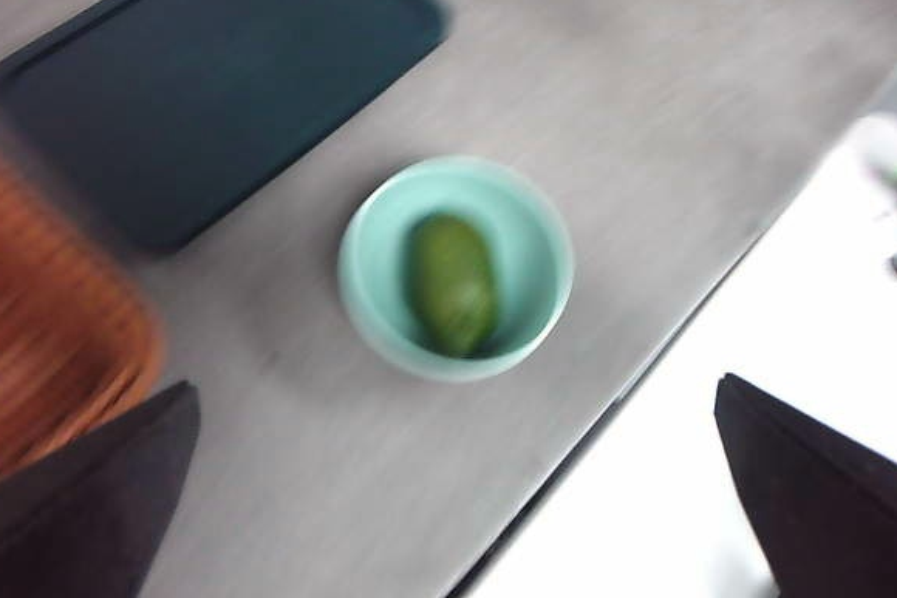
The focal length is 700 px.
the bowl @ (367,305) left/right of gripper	left
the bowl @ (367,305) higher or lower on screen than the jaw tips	higher
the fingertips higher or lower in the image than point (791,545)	higher
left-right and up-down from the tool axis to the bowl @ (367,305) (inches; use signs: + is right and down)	-2.0, 3.8
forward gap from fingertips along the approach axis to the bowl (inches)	9.0
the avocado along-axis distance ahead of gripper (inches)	9.4
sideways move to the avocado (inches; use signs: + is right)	-0.2
